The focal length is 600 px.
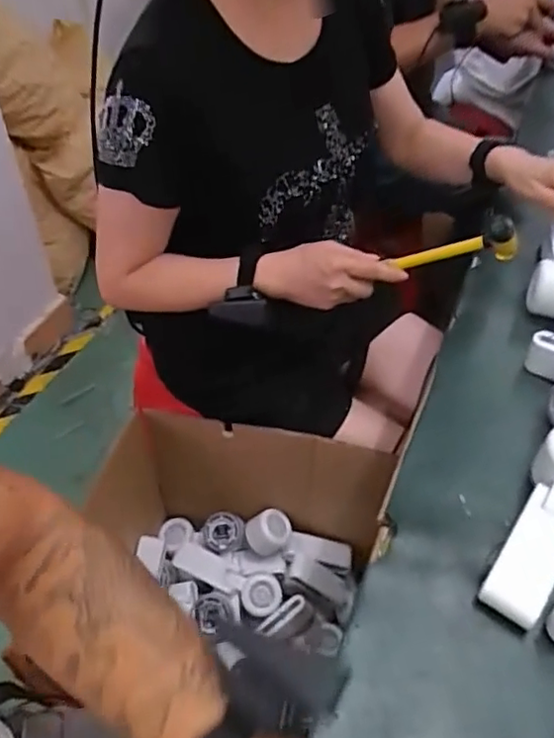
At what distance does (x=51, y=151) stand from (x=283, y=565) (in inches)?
45.49

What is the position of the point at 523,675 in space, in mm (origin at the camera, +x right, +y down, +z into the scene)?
(167, 207, 414)

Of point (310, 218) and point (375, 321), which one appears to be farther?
point (375, 321)

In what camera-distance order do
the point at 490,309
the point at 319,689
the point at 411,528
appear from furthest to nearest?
the point at 490,309 > the point at 411,528 > the point at 319,689

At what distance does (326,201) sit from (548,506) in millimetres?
407

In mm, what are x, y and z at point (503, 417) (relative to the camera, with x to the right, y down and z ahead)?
(213, 46, 567)

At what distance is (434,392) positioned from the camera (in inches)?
23.22

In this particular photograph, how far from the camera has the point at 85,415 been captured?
146.4 cm

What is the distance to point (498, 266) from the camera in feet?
2.251

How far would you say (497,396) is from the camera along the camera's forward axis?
0.584 m

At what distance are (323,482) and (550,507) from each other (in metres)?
0.415

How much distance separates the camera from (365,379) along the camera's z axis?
90.1cm

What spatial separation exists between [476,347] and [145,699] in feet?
1.498

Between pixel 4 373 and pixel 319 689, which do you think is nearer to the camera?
pixel 319 689

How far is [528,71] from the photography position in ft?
4.537

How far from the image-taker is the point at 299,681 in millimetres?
309

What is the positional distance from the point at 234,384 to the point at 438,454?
1.228 ft

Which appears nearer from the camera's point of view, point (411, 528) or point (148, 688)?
point (148, 688)

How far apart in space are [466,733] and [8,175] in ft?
4.041

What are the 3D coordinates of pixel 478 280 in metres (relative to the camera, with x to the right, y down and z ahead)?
(0.230, -0.102, 0.681)

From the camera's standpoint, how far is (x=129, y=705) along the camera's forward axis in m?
0.316

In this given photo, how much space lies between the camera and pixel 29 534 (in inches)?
14.26

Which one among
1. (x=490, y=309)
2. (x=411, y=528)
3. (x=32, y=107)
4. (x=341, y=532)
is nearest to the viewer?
(x=411, y=528)
